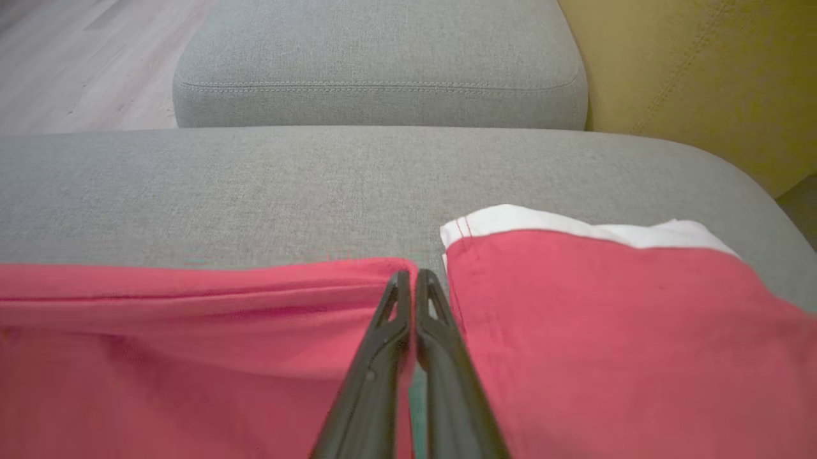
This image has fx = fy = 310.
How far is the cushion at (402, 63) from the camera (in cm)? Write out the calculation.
Actual span: about 50.4 cm
Endpoints: (179, 62), (582, 64)
Apparent span = sqrt((582 - 179)^2 + (64 - 62)^2) = 403 px
Depth = focal length * actual span / apparent span = 310 * 50.4 / 403 = 38.8 cm
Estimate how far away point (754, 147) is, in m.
0.341
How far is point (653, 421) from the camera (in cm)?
11.1
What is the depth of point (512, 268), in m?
0.155
